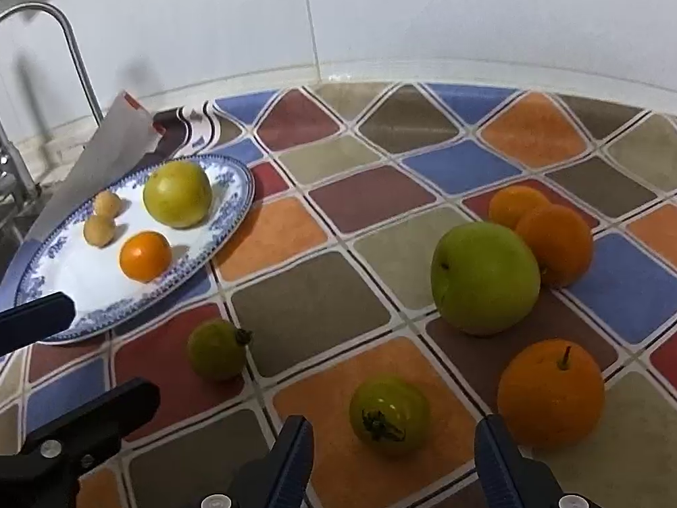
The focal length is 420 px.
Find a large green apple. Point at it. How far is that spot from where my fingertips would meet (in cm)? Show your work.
Where the fingertips would meet: at (397, 427), depth ≈ 12.9 cm
Large green apple: at (483, 276), depth ≈ 16.2 cm
Ahead = object depth - fingertip depth = 16.2 - 12.9 = 3.3 cm
Right of the fingertips ≈ 3.4 cm
Down from the fingertips ≈ -5.1 cm
Distance = √(ahead² + right² + down²) = √(3.3² + 3.4² + (-5.1)²) = 7.0 cm
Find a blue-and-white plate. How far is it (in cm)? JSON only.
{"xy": [78, 270], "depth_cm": 25.5}
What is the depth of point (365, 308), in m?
0.206
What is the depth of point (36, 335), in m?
0.134
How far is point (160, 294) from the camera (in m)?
0.211
